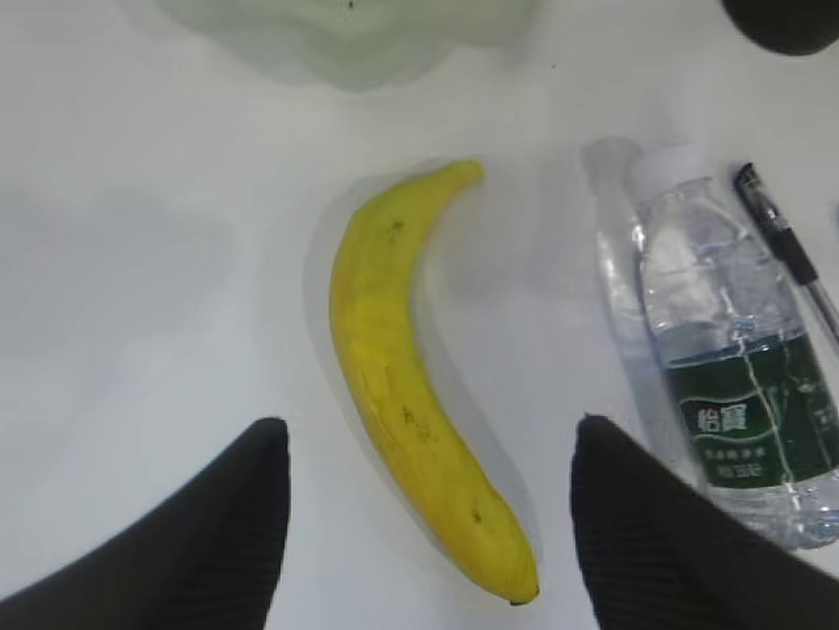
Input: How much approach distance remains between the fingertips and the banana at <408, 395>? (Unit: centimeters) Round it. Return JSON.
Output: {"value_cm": 13}
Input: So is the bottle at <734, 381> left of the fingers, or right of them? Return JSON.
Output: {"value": "right"}
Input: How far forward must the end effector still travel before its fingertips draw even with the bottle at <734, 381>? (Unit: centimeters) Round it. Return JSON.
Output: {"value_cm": 14}
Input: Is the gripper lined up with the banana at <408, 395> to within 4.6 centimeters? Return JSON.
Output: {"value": false}
